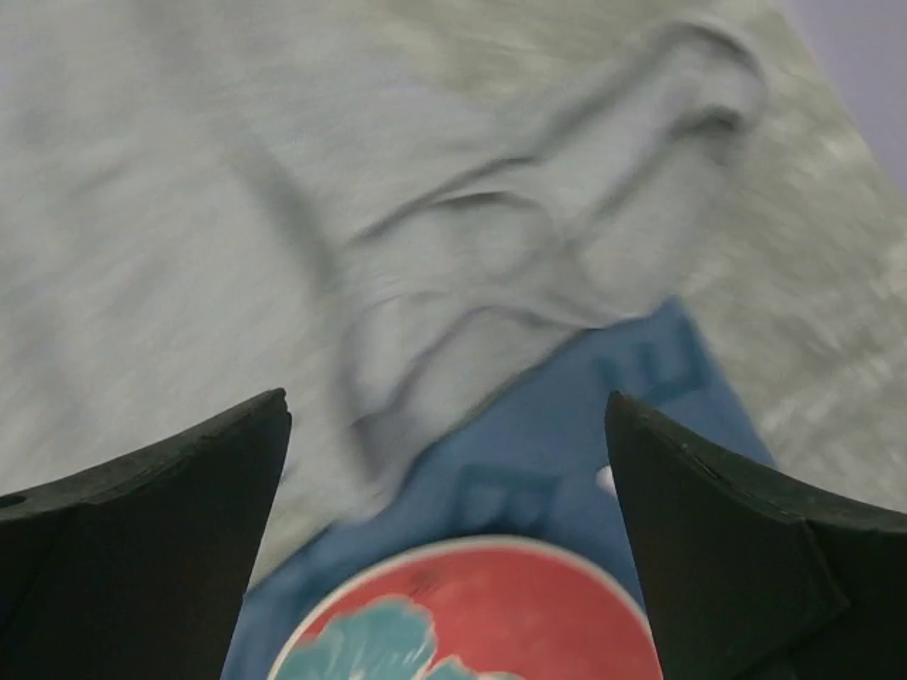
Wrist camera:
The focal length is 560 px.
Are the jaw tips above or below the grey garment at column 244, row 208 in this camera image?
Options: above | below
below
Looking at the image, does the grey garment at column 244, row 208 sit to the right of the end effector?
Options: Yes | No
No
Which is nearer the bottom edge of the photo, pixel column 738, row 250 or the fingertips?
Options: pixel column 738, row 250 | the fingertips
the fingertips
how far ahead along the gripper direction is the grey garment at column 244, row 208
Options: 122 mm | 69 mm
122 mm
